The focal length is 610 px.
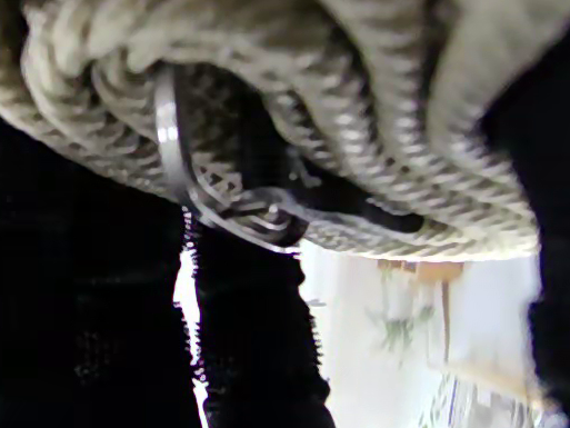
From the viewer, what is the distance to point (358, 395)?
97.4 cm

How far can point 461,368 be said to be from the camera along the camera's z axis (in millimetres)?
1166

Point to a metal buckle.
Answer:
[197, 191]

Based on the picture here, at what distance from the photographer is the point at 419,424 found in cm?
109.8

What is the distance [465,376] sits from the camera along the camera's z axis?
1.175 m
